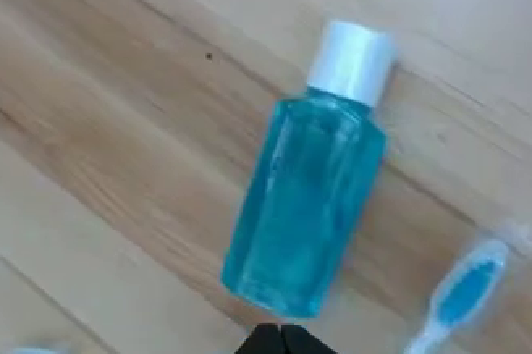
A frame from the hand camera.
What's the end-to-end length of the blue bottle?

8.9 cm.

What does the white cap measure across?

2.1 cm.

distance camera the blue bottle

16.2 cm.

Not the length, the width: how wide is the blue bottle?

3.6 cm.

